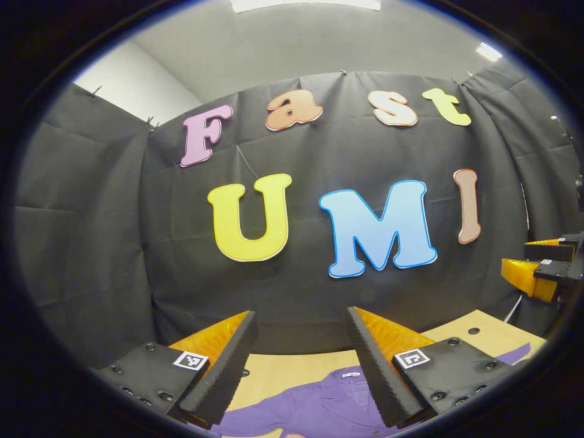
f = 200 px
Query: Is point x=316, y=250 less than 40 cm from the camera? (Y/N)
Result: N
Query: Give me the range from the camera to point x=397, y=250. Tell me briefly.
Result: Point x=397, y=250 has a depth from the camera of 60.6 cm.
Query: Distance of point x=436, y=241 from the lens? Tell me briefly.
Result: In this image, the depth of point x=436, y=241 is roughly 57.9 cm.
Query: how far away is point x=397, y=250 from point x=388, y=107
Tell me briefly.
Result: The real-world distance between point x=388, y=107 and point x=397, y=250 is approximately 79.8 cm.
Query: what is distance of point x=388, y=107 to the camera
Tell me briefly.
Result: The estimated depth of point x=388, y=107 from the camera is 73.6 cm.
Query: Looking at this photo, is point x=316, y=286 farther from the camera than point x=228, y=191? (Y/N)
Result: N
